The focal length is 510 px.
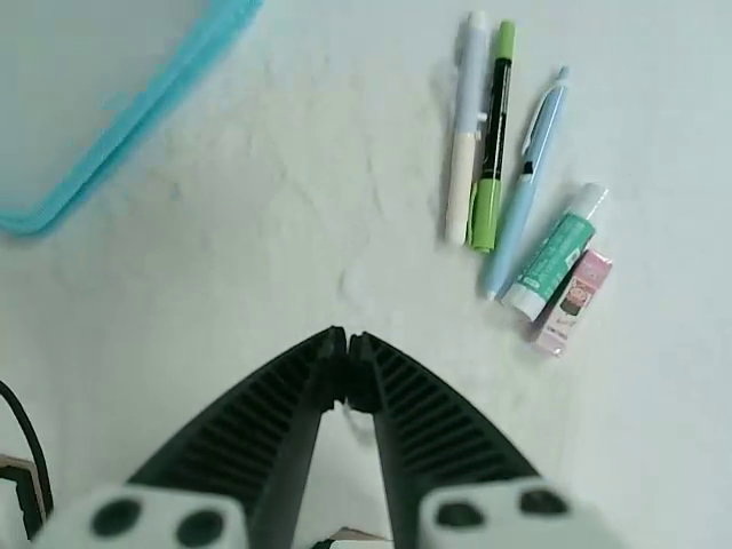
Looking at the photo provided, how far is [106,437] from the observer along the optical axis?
0.275 m

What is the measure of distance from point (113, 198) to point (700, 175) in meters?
0.325

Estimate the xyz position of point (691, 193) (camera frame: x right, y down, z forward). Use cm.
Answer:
(17.0, -4.4, 27.9)

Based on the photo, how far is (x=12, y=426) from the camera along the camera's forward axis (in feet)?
0.915

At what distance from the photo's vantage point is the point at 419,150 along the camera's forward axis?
0.945 ft

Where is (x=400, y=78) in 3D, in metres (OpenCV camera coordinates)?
(0.014, -0.113, 0.296)

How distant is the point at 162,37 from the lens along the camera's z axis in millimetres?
306

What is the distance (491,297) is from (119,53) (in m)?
0.259

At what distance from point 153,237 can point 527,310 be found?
206 millimetres

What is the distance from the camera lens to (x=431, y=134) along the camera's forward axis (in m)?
0.289

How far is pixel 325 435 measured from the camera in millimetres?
271

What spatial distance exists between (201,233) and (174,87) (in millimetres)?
88

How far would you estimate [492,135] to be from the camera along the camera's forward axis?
10.87 inches

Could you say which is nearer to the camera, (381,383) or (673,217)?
(381,383)

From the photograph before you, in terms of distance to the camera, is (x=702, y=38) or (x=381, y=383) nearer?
(x=381, y=383)

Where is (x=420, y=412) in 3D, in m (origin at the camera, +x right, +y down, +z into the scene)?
(0.009, 0.027, 0.102)

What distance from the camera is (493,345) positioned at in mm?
272

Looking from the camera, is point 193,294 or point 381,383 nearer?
point 381,383

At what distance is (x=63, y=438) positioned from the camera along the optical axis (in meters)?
0.276

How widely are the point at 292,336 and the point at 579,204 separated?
0.548ft
